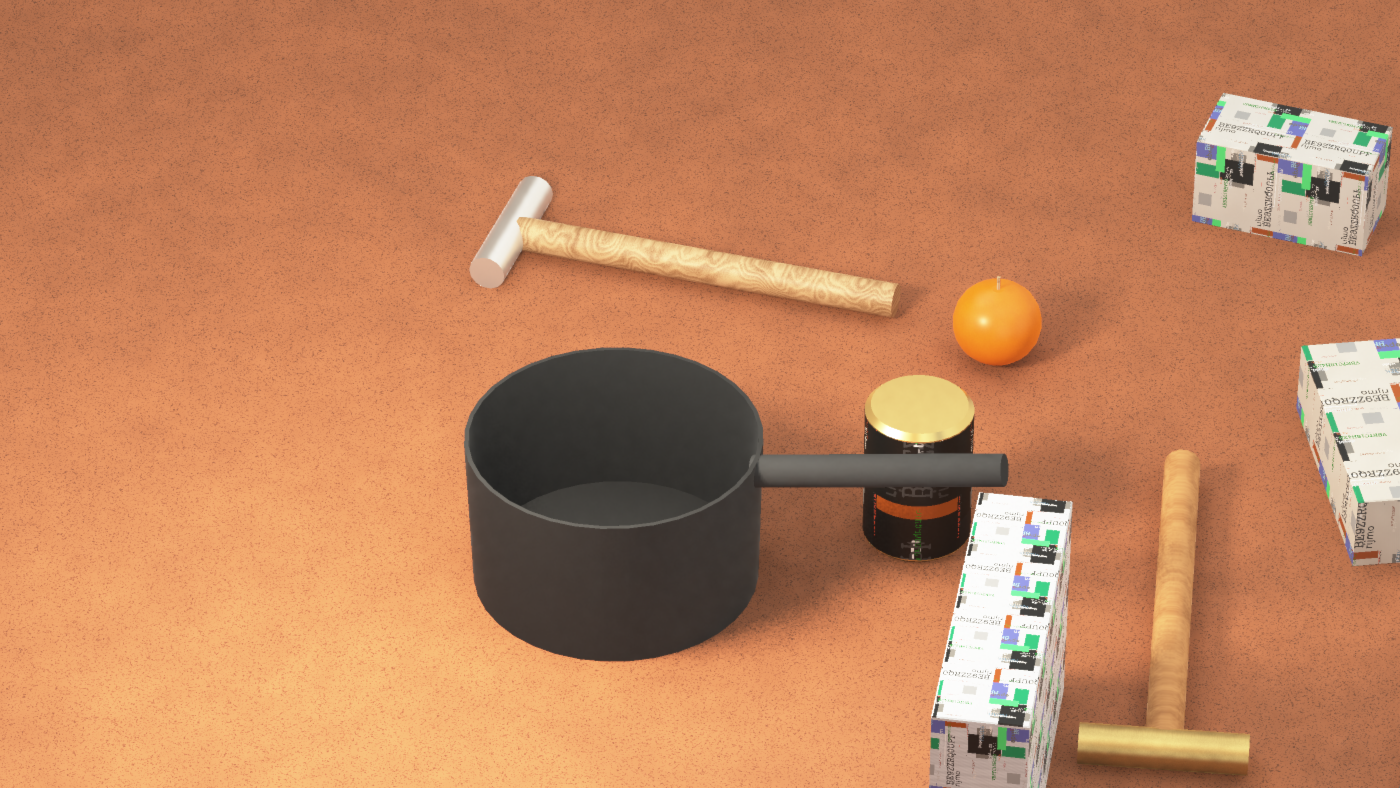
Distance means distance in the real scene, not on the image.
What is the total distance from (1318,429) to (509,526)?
0.589m

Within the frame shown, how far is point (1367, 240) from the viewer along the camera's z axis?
3.901m

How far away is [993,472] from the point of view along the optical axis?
3.461m

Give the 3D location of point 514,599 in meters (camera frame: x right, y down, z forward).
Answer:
(-0.123, 0.137, 3.526)

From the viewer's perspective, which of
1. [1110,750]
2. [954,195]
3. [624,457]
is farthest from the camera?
[954,195]

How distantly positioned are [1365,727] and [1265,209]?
559 millimetres

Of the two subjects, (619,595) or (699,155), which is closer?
(619,595)

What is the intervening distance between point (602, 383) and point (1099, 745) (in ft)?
1.475

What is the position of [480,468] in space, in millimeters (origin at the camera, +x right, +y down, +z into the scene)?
(-149, 50, 3585)

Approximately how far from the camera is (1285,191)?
3.884 m

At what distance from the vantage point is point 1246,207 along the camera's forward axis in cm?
390.5

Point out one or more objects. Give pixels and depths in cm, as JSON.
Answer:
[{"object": "box", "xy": [1005, 648], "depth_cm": 328.5}]

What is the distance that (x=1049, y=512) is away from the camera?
339.4 centimetres

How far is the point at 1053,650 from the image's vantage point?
3.365m

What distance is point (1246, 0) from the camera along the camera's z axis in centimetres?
417.3

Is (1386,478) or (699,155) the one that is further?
(699,155)

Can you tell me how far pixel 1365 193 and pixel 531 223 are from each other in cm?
61.0

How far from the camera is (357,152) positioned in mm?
4008
